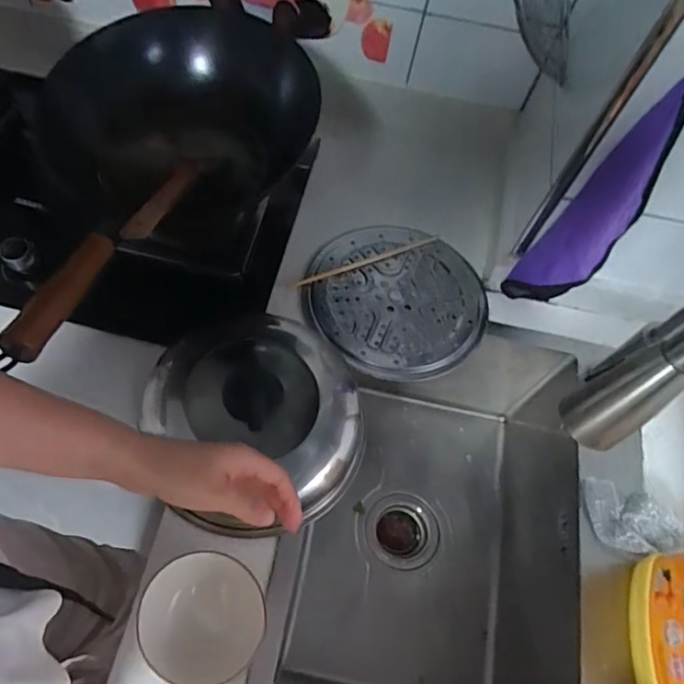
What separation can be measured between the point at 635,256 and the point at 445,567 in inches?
19.45

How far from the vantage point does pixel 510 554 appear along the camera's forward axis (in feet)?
2.53

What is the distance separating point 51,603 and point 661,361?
0.50m

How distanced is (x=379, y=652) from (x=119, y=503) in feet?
2.62

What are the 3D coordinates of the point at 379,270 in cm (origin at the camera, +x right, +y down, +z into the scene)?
(4.8, -9.3, 73.8)

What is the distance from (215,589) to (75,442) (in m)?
0.22

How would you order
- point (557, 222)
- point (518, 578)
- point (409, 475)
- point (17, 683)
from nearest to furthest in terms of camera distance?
1. point (17, 683)
2. point (557, 222)
3. point (518, 578)
4. point (409, 475)

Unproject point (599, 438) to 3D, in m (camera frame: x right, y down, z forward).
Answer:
(0.196, 0.076, 0.418)

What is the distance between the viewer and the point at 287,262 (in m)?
0.74

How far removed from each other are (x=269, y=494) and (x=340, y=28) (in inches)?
27.53

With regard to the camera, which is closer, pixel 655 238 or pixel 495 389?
pixel 655 238

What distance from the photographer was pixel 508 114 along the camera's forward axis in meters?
0.84

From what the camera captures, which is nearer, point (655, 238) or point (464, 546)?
point (655, 238)

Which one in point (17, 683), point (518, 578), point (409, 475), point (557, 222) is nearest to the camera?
point (17, 683)

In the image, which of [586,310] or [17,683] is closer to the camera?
[17,683]

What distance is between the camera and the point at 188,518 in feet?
1.79

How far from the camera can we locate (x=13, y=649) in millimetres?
358

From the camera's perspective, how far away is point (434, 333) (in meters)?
0.70

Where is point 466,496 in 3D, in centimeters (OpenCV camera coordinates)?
(19.1, 24.3, 82.0)

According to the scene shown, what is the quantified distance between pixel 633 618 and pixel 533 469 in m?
0.31

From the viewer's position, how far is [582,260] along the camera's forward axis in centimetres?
62.9

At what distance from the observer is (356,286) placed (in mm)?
718

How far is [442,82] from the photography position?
0.85m
